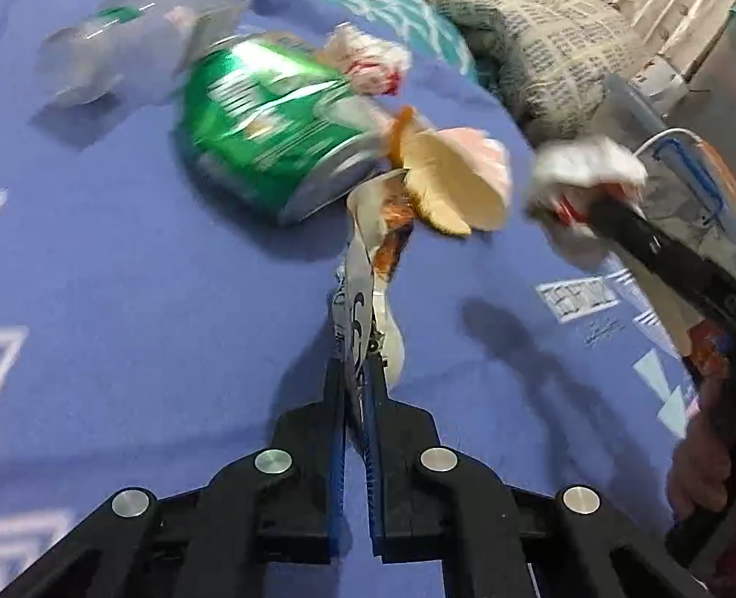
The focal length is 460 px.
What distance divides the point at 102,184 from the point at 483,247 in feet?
0.849

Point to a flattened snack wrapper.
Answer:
(369, 278)

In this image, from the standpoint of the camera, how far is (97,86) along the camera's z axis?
16.6 centimetres

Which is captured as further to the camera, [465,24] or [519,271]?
[465,24]

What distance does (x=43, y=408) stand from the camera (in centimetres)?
11.1

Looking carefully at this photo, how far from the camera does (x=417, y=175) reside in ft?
1.033

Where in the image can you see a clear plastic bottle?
(142, 33)

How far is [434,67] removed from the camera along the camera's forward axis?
1.875 feet

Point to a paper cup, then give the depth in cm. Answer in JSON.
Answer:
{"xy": [462, 189], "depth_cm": 31.7}

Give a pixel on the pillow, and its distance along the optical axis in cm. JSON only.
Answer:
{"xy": [544, 48], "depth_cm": 68.9}

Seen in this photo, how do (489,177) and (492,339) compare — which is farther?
(489,177)

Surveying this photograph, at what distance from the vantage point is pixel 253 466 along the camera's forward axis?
2.98 inches

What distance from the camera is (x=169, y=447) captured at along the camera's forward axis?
131 mm

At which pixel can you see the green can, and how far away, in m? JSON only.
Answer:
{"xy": [276, 130], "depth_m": 0.193}

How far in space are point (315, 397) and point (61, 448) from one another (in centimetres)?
9.6

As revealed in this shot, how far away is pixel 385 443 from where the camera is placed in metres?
0.086

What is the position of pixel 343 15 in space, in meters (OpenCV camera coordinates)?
(-0.029, -0.360, 0.499)

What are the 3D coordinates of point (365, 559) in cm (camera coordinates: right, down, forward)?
(0.0, 9.3, 14.3)

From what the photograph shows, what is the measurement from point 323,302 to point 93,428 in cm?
11.6

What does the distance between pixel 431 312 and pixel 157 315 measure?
14.5 cm

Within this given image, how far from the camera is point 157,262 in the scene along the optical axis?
16.8 centimetres
